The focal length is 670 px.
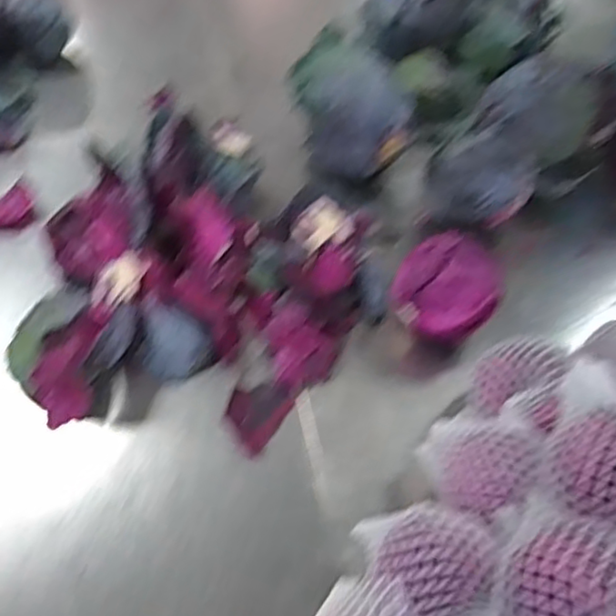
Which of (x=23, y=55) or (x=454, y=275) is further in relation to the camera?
(x=23, y=55)

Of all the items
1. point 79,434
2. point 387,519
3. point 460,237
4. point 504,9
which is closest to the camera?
point 387,519

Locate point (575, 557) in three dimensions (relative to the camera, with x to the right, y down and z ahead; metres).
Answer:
(0.198, 0.185, 0.492)

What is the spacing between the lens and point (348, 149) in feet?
3.01

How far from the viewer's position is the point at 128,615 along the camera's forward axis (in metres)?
0.59

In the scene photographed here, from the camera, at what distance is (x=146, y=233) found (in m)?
0.81

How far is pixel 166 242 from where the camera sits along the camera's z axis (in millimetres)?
846

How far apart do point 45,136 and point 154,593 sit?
0.74 metres

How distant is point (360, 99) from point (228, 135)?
21.7 centimetres

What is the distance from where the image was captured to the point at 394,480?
0.71 m

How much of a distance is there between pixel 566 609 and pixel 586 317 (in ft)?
1.49

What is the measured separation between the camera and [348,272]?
867 mm

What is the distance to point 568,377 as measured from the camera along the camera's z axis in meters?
0.64

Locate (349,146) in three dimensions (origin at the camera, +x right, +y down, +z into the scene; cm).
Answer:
(5.5, -21.5, 91.5)

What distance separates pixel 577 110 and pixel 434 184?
0.779 ft

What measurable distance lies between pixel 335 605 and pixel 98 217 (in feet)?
1.71

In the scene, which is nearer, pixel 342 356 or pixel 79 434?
pixel 79 434

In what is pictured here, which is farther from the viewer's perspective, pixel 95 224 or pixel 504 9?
pixel 504 9

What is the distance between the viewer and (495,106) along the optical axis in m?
0.97

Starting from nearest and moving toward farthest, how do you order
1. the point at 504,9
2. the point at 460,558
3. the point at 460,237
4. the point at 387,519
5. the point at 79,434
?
1. the point at 460,558
2. the point at 387,519
3. the point at 79,434
4. the point at 460,237
5. the point at 504,9

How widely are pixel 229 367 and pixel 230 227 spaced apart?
0.19m

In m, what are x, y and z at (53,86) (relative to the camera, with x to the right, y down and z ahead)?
(-0.421, -0.364, 1.104)

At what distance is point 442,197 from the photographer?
2.909ft
